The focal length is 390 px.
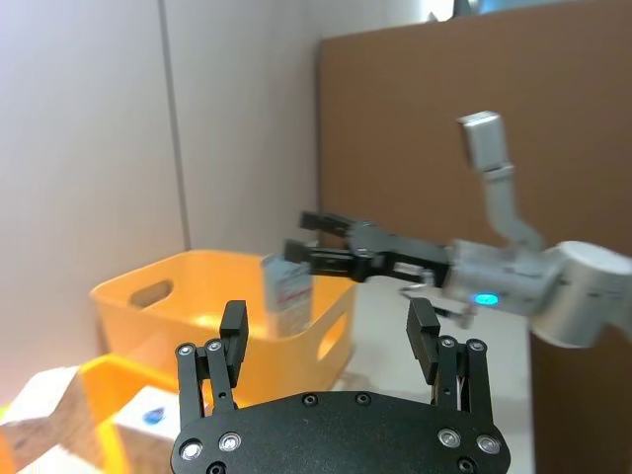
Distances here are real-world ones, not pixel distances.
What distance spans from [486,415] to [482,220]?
2.420 feet

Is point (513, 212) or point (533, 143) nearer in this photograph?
point (513, 212)

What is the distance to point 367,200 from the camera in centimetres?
92.8

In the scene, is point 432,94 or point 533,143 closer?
point 533,143

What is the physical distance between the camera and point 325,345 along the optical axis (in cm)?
49.3

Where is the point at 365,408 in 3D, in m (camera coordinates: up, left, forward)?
(-0.056, -0.017, 0.129)

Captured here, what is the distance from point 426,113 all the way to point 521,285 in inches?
22.51

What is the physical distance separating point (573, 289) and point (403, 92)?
0.61 metres

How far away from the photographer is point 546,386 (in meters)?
0.80

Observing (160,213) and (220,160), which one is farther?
(220,160)

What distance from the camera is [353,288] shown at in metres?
0.48

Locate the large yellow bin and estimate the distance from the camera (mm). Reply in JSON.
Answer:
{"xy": [139, 286], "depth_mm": 541}

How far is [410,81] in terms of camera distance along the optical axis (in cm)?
81.2

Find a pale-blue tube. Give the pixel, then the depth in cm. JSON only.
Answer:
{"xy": [287, 294], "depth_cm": 42.2}

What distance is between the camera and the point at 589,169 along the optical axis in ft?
2.26

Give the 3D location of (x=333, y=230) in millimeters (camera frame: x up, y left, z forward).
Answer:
(9, -19, 407)

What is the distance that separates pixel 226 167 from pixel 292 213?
10.14 inches

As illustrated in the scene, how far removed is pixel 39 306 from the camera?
0.43 metres

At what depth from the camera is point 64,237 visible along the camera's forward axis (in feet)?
1.47
